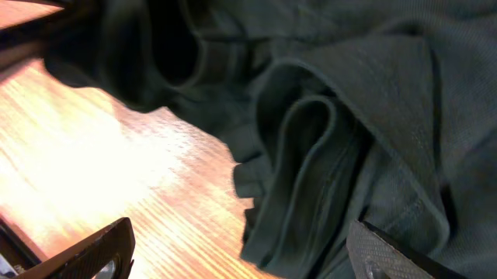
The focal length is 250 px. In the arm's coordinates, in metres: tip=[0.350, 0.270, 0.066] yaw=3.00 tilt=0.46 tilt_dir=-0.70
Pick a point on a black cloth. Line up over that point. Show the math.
Black cloth: at (340, 87)
Where the gripper would land: (265, 206)
Offset right in the image: about 0.030 m
Offset up in the image: about 0.053 m
Image right, in the arm's axes = (cos(yaw), sin(yaw)) = (cos(3.00), sin(3.00)) = (-0.990, 0.141)
Image up, in the arm's axes = (-sin(yaw), cos(yaw)) = (-0.141, -0.990)
Move = offset right * image right + offset up * image up = 0.030 * (-0.990, 0.141) + 0.053 * (-0.141, -0.990) = (-0.037, -0.048) m
Target = tip + move = (0.350, 0.270) + (-0.037, -0.048) = (0.313, 0.222) m
Length of the move = sqrt((-0.037)^2 + (-0.048)^2) = 0.061 m
Lined up already (within 0.02 m)? 0.061 >= 0.02, so no
